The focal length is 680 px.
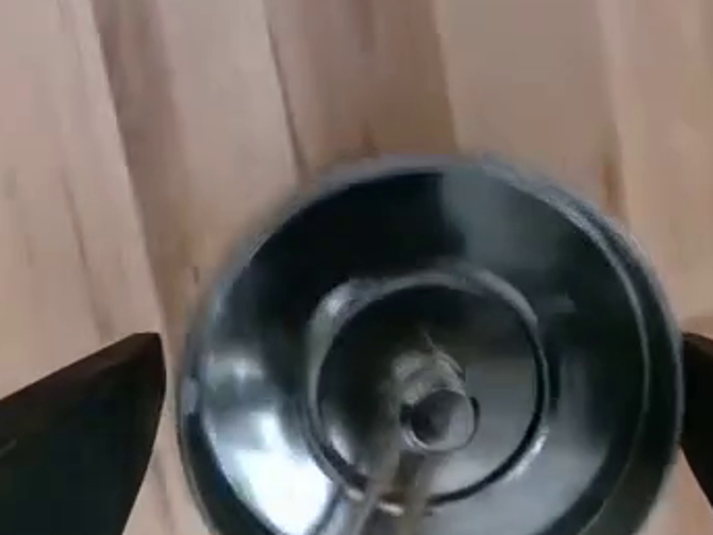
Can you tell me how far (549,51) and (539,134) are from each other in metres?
0.02

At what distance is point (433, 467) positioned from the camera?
101 mm

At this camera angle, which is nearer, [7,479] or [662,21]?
[7,479]

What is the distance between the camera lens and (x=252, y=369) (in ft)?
0.33

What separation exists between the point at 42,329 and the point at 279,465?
0.368ft

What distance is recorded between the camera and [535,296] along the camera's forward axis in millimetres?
97

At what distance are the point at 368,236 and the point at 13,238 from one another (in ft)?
0.41

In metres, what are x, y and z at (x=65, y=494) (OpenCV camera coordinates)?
(-0.033, 0.026, 0.078)

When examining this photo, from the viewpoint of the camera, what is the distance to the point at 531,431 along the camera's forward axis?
101mm

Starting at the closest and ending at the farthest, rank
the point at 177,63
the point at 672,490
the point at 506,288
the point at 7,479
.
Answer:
1. the point at 7,479
2. the point at 506,288
3. the point at 177,63
4. the point at 672,490

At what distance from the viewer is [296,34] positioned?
0.17m

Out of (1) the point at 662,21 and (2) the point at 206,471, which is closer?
(2) the point at 206,471

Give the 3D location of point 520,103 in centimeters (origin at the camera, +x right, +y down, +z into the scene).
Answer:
(4.4, -4.4, 17.8)

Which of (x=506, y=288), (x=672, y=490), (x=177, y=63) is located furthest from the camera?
(x=672, y=490)

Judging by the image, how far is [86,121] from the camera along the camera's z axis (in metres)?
0.17

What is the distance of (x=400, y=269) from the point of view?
0.10m

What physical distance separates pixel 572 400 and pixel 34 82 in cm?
15.3

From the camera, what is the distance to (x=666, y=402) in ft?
0.33

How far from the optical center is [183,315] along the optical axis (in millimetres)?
185

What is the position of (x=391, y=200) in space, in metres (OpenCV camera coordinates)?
(0.005, -0.009, 0.094)

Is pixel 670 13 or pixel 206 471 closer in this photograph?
pixel 206 471

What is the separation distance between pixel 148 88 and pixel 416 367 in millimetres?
116
